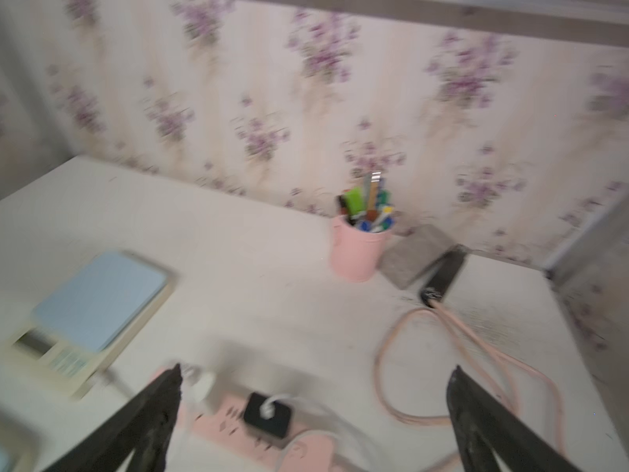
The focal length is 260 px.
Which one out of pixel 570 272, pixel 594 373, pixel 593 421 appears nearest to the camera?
pixel 593 421

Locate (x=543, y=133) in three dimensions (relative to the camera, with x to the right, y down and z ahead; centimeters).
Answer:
(37.8, -15.8, 44.3)

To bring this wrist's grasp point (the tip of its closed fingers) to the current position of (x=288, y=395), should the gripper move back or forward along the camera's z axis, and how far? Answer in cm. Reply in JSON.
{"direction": "forward", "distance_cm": 24.7}

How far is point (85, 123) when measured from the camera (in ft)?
2.046

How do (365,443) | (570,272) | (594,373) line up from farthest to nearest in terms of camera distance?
(570,272) > (594,373) > (365,443)

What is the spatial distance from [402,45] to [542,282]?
19.46 inches

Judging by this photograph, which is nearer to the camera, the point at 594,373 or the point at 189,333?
the point at 189,333

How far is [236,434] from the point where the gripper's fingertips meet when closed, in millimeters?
260

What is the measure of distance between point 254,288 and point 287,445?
22.1cm

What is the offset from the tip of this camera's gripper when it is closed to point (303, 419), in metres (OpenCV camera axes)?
(-0.012, 0.162, 0.234)

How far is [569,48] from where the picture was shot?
37.4 cm

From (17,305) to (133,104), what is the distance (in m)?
0.412

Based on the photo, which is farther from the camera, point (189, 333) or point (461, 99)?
point (461, 99)

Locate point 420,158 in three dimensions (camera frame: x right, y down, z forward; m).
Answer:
(0.204, -0.138, 0.511)

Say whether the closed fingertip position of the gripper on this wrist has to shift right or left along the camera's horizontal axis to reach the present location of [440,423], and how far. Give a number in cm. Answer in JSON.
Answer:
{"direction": "right", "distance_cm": 16.1}

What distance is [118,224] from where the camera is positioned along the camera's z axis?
0.518 m

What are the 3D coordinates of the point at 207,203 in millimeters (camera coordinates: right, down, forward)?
(-241, -68, 589)

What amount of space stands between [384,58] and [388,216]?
23.9 centimetres

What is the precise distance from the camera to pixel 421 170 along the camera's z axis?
0.525 meters

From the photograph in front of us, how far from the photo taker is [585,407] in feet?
1.228

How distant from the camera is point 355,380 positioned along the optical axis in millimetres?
368

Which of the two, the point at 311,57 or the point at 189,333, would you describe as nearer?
the point at 189,333

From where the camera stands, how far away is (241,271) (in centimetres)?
47.3

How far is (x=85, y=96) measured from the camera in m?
0.582

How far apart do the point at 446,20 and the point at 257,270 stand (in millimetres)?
465

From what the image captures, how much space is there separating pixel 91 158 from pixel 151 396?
2.773 feet

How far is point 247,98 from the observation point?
513mm
